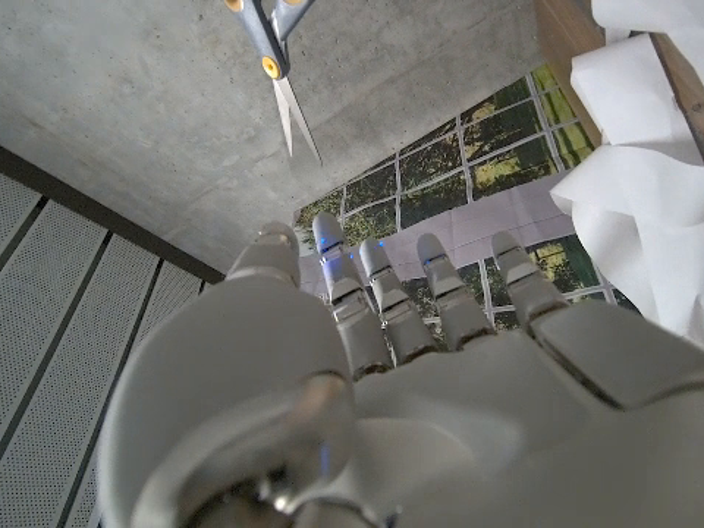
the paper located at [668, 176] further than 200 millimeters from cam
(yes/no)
Yes.

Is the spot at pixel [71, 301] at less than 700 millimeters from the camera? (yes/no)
No.

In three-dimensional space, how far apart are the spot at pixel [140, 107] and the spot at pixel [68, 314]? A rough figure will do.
668 millimeters.

